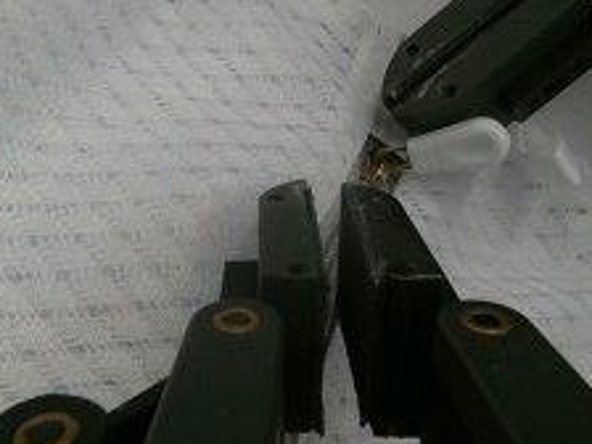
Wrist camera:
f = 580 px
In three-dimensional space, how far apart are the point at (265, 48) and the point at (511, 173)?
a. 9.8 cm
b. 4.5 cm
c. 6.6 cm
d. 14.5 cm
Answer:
c
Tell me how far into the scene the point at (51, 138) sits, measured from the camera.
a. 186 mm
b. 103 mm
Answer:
b
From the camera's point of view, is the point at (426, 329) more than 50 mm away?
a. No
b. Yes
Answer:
b
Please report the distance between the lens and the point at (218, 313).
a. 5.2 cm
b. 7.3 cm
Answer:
b
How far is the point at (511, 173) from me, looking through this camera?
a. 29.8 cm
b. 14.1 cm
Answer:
b
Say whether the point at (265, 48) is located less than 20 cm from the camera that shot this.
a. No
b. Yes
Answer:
b
